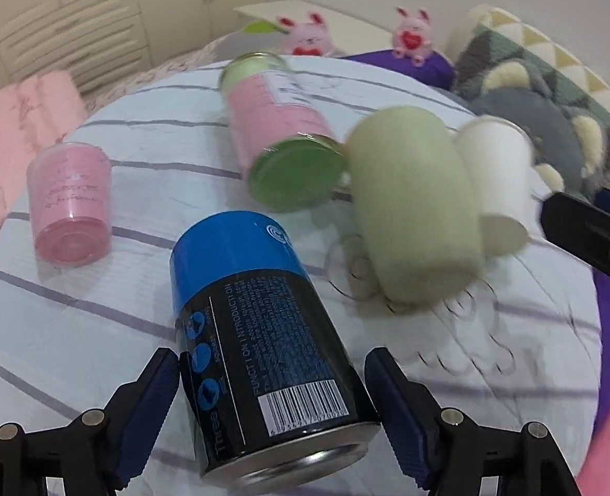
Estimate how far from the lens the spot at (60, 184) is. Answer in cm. 15 centimeters
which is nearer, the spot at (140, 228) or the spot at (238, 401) The spot at (238, 401)
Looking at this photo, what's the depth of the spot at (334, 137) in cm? 19 centimeters
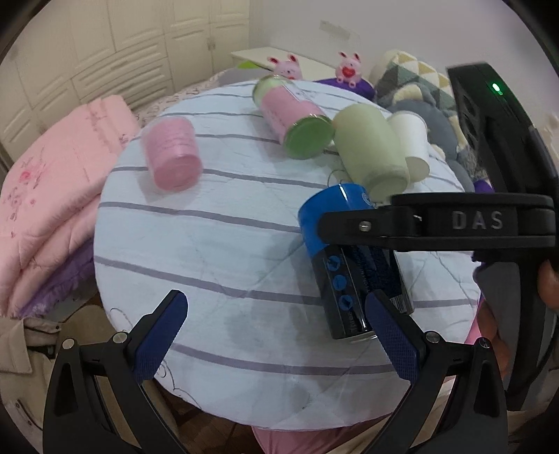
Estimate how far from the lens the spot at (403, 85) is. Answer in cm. 64 centimeters
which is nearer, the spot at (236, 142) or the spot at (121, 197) The spot at (121, 197)
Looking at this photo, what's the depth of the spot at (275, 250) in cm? 19 centimeters
